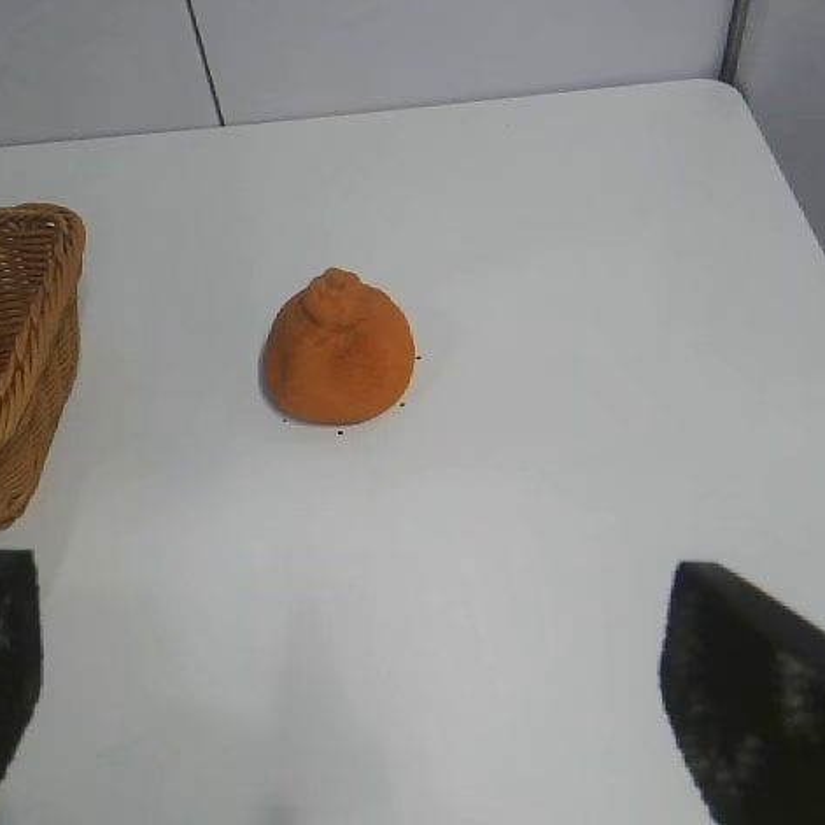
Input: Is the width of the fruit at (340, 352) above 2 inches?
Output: yes
